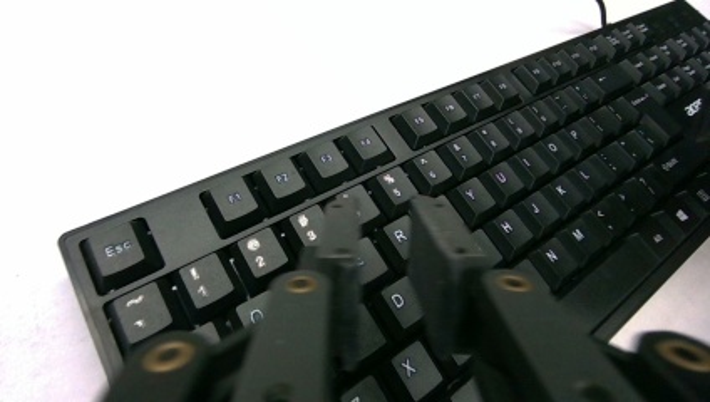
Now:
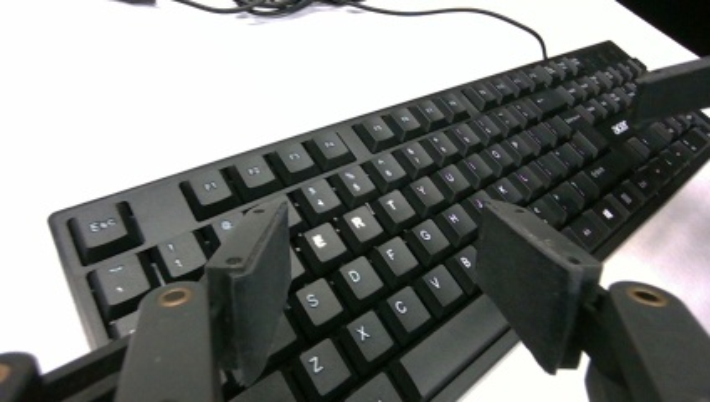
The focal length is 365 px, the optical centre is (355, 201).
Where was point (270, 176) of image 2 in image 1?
[300, 183]
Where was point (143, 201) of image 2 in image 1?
[161, 217]
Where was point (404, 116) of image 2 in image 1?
[448, 104]
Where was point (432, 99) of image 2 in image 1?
[479, 82]
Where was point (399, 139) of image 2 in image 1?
[443, 133]
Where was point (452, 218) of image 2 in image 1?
[505, 227]
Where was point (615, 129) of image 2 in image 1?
[689, 110]
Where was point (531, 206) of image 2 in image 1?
[593, 209]
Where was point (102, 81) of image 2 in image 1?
[112, 70]
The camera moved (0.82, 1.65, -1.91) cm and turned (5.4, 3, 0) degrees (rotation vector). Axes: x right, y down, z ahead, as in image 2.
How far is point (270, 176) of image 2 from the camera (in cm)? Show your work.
Same point in image 1: (300, 183)
Lens distortion: small
With the camera's turn undone = (300, 183) rotated by (-5.4, -3, 0) degrees = (280, 217)
Parallax in y = 217 - 176 = 41 px
Pixels from centre = 217 - 201 = 16 px
Depth = (focal length * move down - pixels from centre * move ahead) / parallax = (365 * 1.65 - 16 * (-1.91)) / 41 = (602.25 - (-30.56)) / 41 = 632.81 / 41 = 15.4 cm
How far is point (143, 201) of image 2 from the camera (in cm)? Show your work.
Same point in image 1: (161, 217)
Lens distortion: small
With the camera's turn undone = (161, 217) rotated by (-5.4, -3, 0) degrees = (134, 253)
Parallax in y = 253 - 201 = 52 px
Pixels from centre = 253 - 201 = 52 px
Depth = (focal length * move down - pixels from centre * move ahead) / parallax = (365 * 1.65 - 52 * (-1.91)) / 52 = (602.25 - (-99.32)) / 52 = 701.57 / 52 = 13.5 cm
